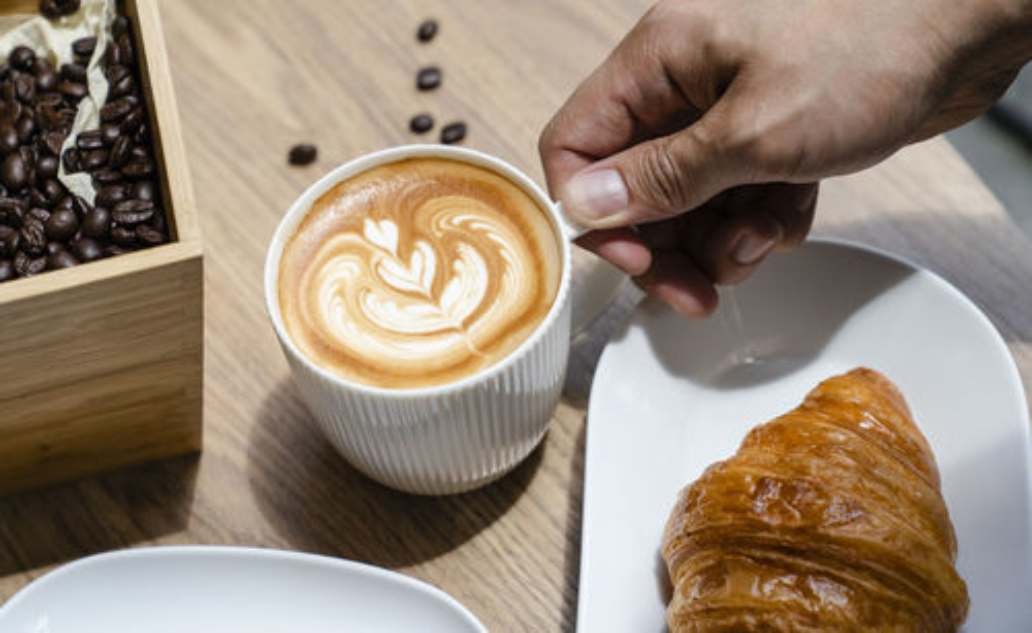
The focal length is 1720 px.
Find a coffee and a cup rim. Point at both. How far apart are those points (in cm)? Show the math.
Coffee: pixel (417, 273), depth ≈ 49.2 cm
Cup rim: pixel (387, 159), depth ≈ 50.3 cm
Offset in the image plane ≈ 3.5 cm
Depth offset = 50.3 - 49.2 = 1.1 cm
Straight-line distance = √(offset in the image plane² + depth offset²) = √(3.5² + 1.1²) = 3.7 cm
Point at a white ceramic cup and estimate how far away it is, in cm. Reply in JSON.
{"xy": [455, 409], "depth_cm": 46.3}
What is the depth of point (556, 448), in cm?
54.1
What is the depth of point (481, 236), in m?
0.496
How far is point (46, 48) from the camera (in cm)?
53.0
